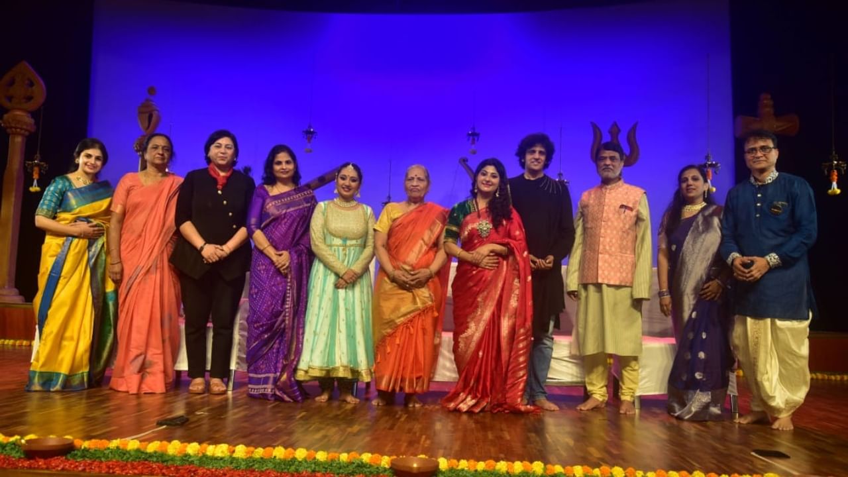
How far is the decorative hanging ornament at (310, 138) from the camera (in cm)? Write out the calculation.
Edges: (308, 124), (312, 152)
True size ≈ 31.8 cm
Size in the image = √((312 − 308)² + (152 − 124)²) = 28 px
Focal length ≈ 630 px
Depth = focal length × true size / size in the image = 630 × 31.8 / 28 = 715.5 cm
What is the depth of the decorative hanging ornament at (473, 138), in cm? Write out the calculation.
Edges: (474, 126), (469, 153)
True size ≈ 30.6 cm
Size in the image = √((474 − 469)² + (153 − 126)²) = 27 px
Depth = focal length × true size / size in the image = 630 × 30.6 / 27 = 714.0 cm
